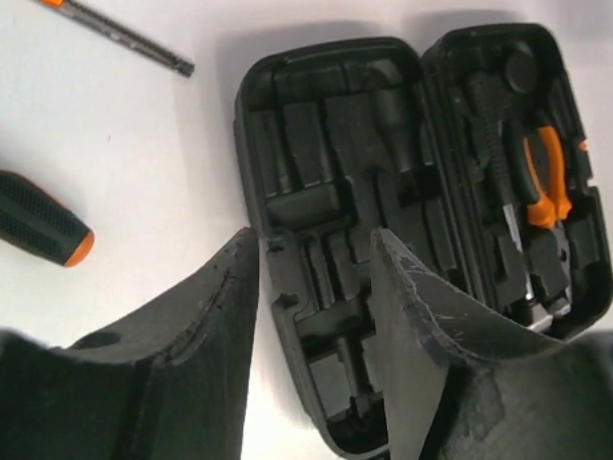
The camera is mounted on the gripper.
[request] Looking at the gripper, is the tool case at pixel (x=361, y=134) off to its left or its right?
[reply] right
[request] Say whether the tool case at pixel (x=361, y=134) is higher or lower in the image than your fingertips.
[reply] higher
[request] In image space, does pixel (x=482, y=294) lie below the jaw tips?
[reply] yes
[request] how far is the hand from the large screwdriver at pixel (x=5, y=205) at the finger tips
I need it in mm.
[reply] ~170 millimeters
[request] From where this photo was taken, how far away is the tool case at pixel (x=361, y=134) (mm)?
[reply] ~339 millimeters
